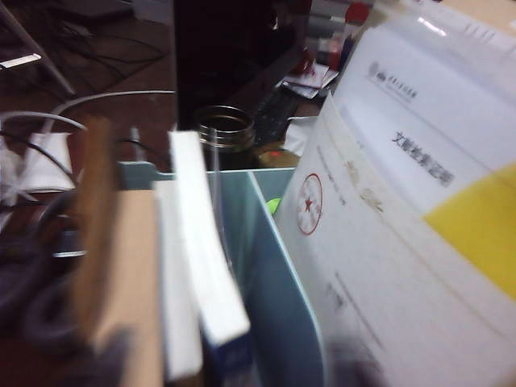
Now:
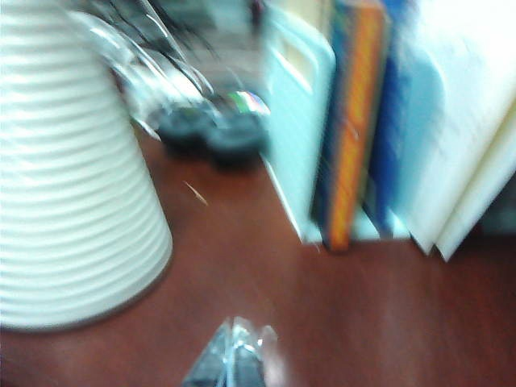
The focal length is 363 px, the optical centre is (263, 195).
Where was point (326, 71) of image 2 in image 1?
out of view
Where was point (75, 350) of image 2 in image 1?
out of view
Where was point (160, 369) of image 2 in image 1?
out of view
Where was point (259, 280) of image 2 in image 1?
out of view
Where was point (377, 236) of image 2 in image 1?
out of view
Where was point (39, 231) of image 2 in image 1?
out of view
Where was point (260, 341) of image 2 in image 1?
out of view
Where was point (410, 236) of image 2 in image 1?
out of view
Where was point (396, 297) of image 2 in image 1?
out of view
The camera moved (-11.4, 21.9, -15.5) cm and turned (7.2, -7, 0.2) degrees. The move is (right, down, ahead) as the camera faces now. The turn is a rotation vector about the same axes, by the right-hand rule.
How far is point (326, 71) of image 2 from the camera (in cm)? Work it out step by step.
Same point in image 1: out of view, so can't triangulate
Depth by eye: about 29.4 cm
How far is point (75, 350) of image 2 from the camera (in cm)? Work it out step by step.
Same point in image 1: out of view, so can't triangulate
Depth by eye: about 24.2 cm
